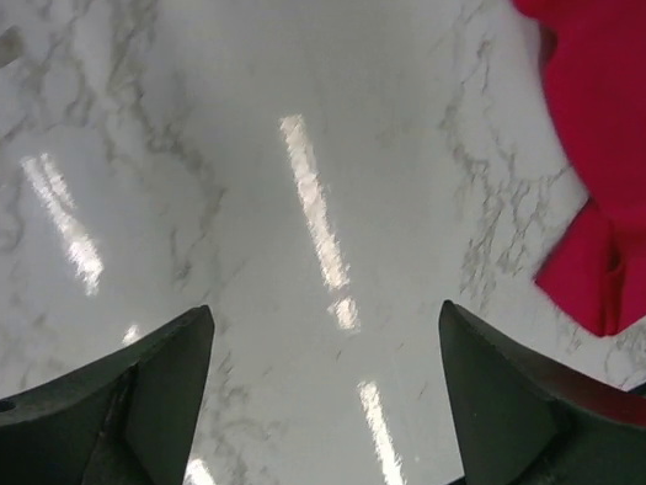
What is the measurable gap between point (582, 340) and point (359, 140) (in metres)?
0.20

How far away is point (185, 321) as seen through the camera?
0.13m

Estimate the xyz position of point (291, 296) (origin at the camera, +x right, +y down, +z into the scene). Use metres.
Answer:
(-0.015, 0.026, 0.233)

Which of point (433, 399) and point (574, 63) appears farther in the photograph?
point (433, 399)

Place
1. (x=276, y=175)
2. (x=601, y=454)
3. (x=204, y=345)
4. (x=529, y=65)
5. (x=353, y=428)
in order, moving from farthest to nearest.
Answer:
(x=353, y=428) → (x=529, y=65) → (x=276, y=175) → (x=204, y=345) → (x=601, y=454)

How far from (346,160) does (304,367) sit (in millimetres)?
106

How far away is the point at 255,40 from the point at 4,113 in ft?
0.32

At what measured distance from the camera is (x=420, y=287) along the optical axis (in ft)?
0.83

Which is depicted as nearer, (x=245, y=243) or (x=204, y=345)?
(x=204, y=345)

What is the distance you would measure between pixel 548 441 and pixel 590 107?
0.23m

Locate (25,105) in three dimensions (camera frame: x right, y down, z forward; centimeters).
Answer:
(-11.0, -5.1, 17.9)

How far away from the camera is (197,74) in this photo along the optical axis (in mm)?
194

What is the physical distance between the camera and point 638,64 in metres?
0.25

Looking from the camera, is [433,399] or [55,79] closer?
[55,79]

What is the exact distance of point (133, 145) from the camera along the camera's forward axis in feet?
0.64

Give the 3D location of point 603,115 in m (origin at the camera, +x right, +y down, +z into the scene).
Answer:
(0.148, -0.067, 0.253)

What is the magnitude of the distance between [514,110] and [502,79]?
0.056 feet

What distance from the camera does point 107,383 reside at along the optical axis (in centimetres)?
8.6

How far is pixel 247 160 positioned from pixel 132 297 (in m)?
0.08

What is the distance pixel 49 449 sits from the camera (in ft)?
0.21

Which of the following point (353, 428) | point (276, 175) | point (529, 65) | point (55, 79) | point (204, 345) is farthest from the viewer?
point (353, 428)

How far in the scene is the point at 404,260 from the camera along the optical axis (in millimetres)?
246

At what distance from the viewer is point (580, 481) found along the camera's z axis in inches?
2.57
